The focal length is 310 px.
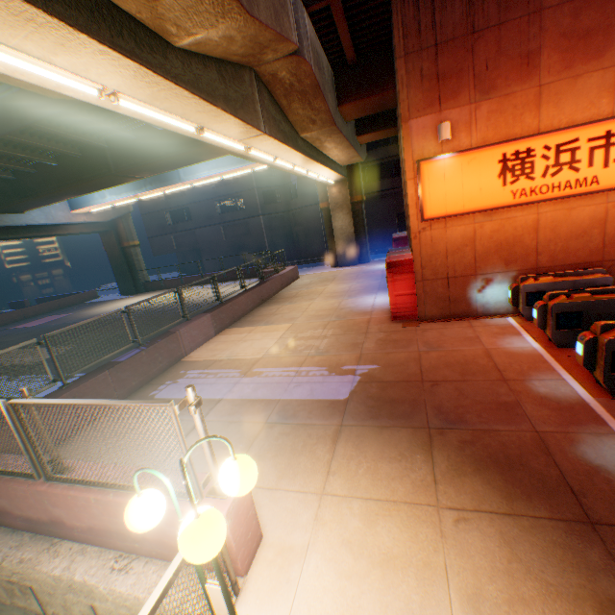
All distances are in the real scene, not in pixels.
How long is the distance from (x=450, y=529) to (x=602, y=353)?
12.8ft

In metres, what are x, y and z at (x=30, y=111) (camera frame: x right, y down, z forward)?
(-10.60, -7.48, 11.76)

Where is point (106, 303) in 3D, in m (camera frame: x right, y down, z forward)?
(-18.11, -0.39, 27.66)

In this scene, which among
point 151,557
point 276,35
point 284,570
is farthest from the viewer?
point 276,35

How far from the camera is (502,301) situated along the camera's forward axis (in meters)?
9.10

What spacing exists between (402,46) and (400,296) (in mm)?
6763

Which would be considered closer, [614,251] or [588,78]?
[588,78]

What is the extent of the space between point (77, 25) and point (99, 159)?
14838 mm

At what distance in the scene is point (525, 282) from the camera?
326 inches

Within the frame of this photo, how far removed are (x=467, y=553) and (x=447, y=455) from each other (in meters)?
1.38

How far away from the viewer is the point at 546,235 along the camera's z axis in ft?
27.3

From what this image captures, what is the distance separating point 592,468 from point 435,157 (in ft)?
24.8

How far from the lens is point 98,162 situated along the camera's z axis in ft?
51.1

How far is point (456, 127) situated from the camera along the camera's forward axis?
8.16m

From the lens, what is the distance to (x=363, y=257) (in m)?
23.4

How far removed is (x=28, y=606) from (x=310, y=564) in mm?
4857

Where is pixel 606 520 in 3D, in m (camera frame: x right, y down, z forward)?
(3.21, 2.28, 3.30)

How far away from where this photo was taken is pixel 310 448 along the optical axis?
5148 millimetres

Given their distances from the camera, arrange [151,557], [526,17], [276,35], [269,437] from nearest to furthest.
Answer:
[151,557] → [269,437] → [276,35] → [526,17]

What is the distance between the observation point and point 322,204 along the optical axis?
2302 cm

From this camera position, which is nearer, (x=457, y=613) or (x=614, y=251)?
(x=457, y=613)

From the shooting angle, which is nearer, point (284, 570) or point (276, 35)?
point (284, 570)

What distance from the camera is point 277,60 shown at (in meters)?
7.94
